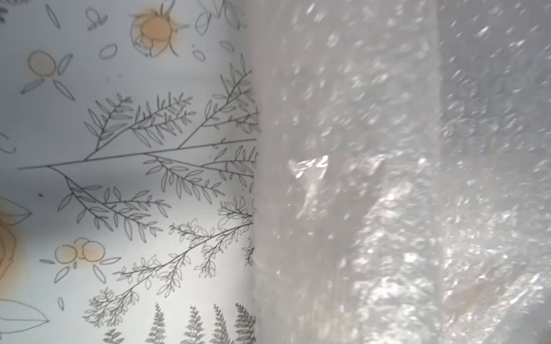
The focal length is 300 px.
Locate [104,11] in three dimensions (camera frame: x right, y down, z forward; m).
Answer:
(-0.074, -0.065, 0.143)

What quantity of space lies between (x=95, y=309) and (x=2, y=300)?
0.04 m

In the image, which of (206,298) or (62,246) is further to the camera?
(206,298)

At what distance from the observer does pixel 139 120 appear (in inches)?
5.87

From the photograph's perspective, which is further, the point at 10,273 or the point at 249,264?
the point at 249,264

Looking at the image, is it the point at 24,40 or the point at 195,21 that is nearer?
the point at 24,40

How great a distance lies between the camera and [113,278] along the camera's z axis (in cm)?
14.5

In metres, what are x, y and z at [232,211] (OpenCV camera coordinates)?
(-0.023, 0.021, 0.169)

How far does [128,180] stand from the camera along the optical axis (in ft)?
0.48

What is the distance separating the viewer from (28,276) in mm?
132

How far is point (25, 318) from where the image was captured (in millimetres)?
131

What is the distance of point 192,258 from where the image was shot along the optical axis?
16.1cm

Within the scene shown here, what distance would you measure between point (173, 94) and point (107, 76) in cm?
2.8

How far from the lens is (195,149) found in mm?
160

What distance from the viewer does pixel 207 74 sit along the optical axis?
162 mm

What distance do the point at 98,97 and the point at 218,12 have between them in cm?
7.0

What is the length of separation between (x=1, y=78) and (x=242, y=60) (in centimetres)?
10.2

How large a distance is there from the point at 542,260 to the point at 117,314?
0.22m

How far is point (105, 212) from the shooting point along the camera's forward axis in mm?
144

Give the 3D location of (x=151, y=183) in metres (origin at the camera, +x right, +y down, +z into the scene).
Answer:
(-0.061, 0.006, 0.152)

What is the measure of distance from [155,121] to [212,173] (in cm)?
3.6
